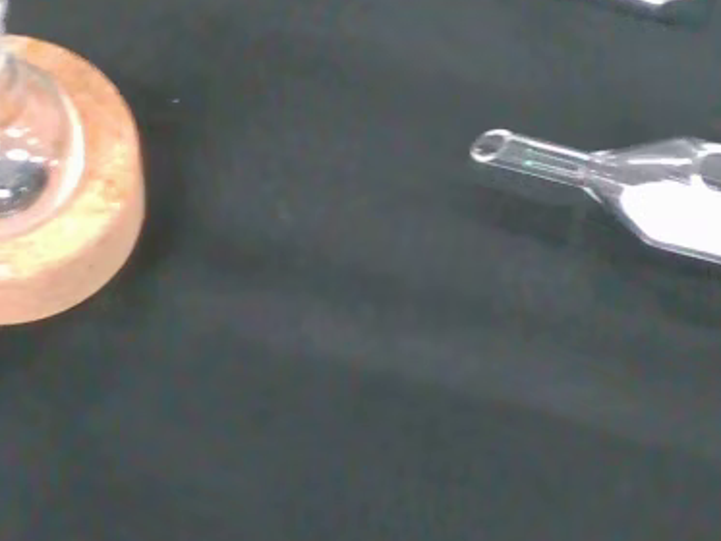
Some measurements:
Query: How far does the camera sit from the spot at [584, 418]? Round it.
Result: Estimated at 34 cm.
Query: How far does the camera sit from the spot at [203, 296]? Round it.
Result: About 34 cm from the camera.
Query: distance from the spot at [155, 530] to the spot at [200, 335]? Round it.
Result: About 6 cm.
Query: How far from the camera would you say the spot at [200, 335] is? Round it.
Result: It's roughly 34 cm from the lens.
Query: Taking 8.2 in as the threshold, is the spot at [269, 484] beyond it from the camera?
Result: Yep.
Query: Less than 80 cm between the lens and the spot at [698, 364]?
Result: Yep.
